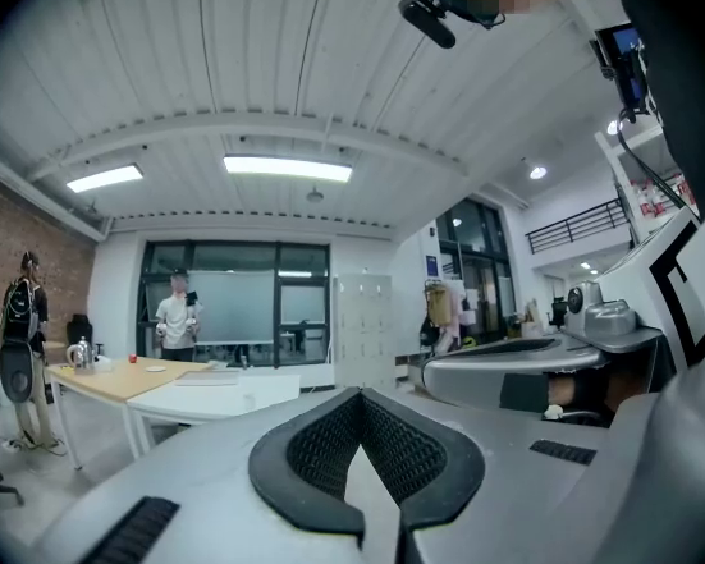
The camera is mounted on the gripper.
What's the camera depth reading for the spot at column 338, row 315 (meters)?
2.74 meters
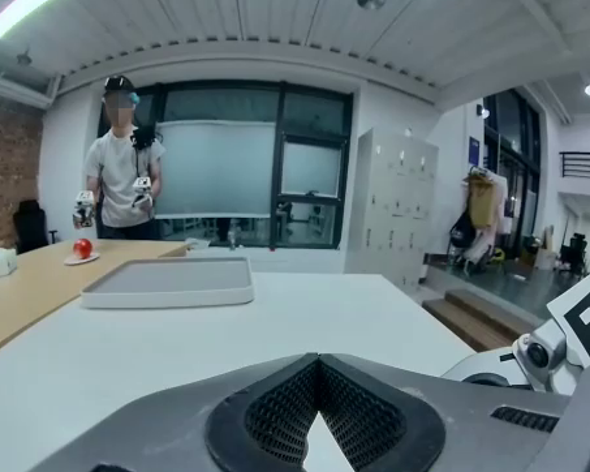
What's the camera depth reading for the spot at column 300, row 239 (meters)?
2.73 meters
